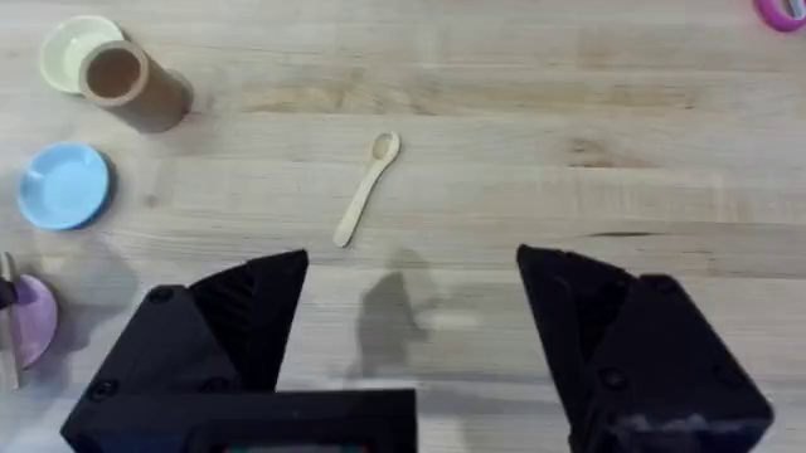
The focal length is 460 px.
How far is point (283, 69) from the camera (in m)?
0.425
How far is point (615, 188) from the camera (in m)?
0.390
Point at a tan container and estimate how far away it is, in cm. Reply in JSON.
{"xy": [126, 82], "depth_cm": 38.9}
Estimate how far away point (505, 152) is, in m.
0.400
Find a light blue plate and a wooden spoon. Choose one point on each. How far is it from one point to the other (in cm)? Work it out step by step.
Light blue plate: at (63, 185), depth ≈ 40.6 cm
Wooden spoon: at (367, 189), depth ≈ 39.4 cm
Gap in the image plane ≈ 26.9 cm
Depth gap = 40.6 - 39.4 = 1.2 cm
Total distance = sqrt(gap in the image plane^2 + depth gap^2) = sqrt(26.9^2 + 1.2^2) = 26.9 cm
